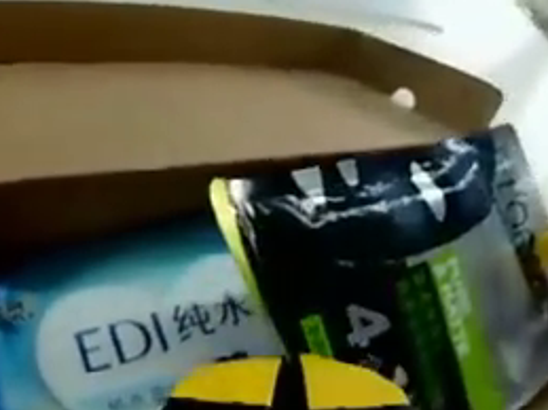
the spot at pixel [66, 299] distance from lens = 6.5 inches
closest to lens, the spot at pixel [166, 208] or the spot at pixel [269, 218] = the spot at pixel [269, 218]
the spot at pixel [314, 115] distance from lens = 9.5 inches
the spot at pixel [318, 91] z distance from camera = 11.4 inches
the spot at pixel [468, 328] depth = 6.1 inches
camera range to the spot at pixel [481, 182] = 6.8 inches
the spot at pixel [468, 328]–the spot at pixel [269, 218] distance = 3.6 inches
